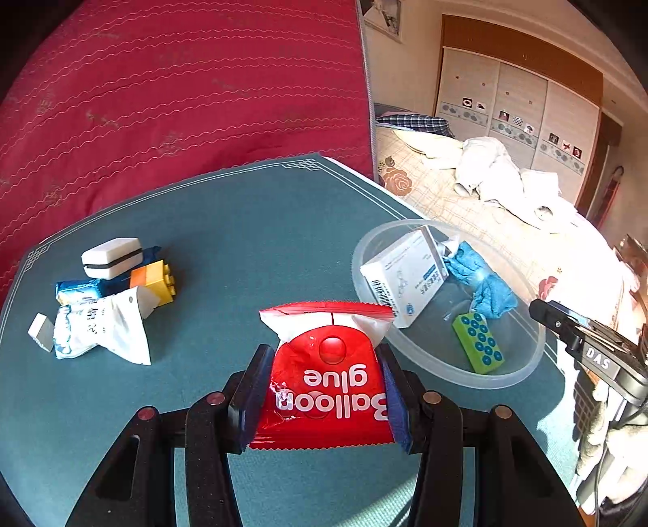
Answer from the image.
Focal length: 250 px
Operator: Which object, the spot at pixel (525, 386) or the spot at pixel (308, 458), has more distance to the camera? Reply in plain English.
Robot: Given the spot at pixel (525, 386) and the spot at pixel (308, 458), the farther one from the lens is the spot at pixel (525, 386).
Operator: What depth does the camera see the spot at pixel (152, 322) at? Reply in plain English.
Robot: The camera is separated from the spot at pixel (152, 322) by 19.9 cm.
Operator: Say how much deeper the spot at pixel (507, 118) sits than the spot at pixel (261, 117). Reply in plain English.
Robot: The front-to-back separation from the spot at pixel (261, 117) back to the spot at pixel (507, 118) is 146.3 cm.
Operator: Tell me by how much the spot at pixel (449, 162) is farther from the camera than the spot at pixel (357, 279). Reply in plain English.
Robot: Depth-wise, the spot at pixel (449, 162) exceeds the spot at pixel (357, 279) by 66.0 cm.
